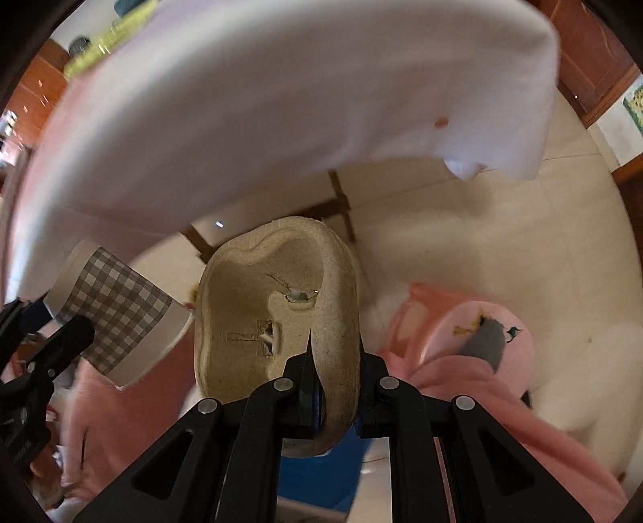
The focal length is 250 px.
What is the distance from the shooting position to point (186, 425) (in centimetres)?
4.6

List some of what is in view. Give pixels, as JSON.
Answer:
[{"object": "brown moulded pulp tray", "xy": [276, 321]}]
